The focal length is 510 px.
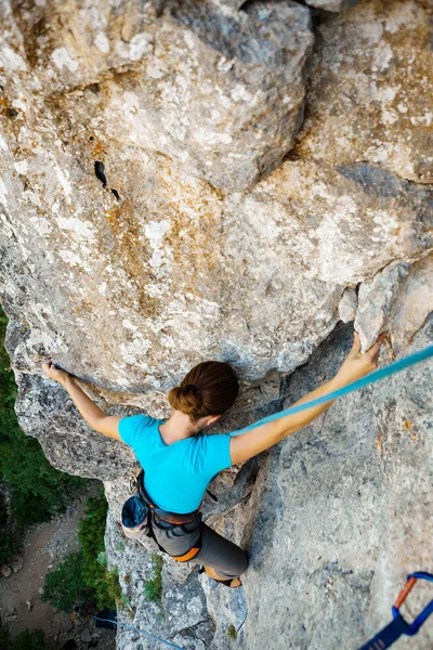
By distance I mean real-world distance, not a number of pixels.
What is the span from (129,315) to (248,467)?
209 cm

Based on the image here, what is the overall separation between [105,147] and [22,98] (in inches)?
20.2

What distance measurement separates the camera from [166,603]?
6.48 meters

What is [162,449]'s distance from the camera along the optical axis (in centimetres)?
345

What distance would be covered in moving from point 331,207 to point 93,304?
6.07ft

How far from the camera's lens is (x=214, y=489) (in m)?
4.98

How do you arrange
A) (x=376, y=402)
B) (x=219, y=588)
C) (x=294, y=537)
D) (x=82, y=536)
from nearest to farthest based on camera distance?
(x=376, y=402) < (x=294, y=537) < (x=219, y=588) < (x=82, y=536)

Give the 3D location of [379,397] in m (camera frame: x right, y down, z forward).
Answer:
(1.03, 0.46, 3.27)

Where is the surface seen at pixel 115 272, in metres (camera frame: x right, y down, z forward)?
(-0.69, -0.36, 3.49)

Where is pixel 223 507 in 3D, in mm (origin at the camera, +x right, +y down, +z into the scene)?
(70, 1822, 5141)

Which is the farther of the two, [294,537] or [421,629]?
[294,537]

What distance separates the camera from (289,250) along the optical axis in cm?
313

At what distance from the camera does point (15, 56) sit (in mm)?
2443

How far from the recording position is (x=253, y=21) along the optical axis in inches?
87.6

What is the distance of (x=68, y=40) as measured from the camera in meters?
2.39

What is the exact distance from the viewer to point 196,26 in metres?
2.21

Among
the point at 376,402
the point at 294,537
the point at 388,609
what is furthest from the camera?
the point at 294,537

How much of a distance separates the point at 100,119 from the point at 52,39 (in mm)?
528

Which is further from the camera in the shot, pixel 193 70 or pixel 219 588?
pixel 219 588

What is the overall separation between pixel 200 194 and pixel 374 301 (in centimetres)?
119

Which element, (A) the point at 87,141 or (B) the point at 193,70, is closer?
(B) the point at 193,70

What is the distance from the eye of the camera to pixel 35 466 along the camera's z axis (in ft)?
46.6

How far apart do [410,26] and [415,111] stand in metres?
0.36
